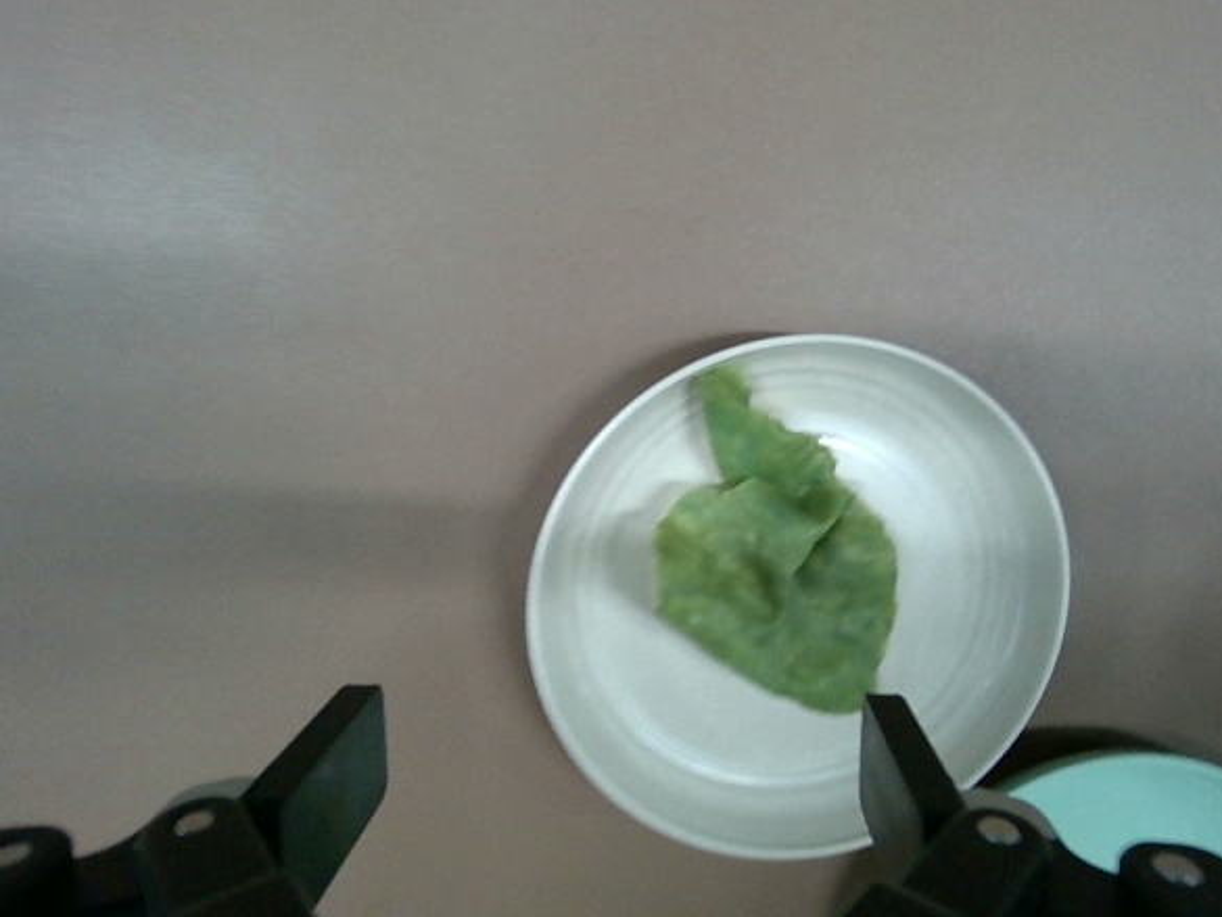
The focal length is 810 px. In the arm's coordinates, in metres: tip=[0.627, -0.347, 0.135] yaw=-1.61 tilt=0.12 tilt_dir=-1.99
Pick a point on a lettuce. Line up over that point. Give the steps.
Lettuce: at (786, 573)
Where the gripper would land: (607, 554)
Gap right in the image ~ 0.062 m
Gap up in the image ~ -0.007 m
Image right, in the arm's axes = (cos(yaw), sin(yaw)) = (cos(-1.61), sin(-1.61)) = (-0.039, -0.999)
Image up, in the arm's axes = (-sin(yaw), cos(yaw)) = (0.999, -0.039)
Move = gap right * image right + gap up * image up = 0.062 * (-0.039, -0.999) + (-0.007) * (0.999, -0.039) = (-0.009, -0.062) m
Target = tip + move = (0.627, -0.347) + (-0.009, -0.062) = (0.618, -0.409) m
Length of the move = sqrt((-0.009)**2 + (-0.062)**2) = 0.063 m
Lined up already (within 0.02 m)? 0.063 >= 0.02, so no
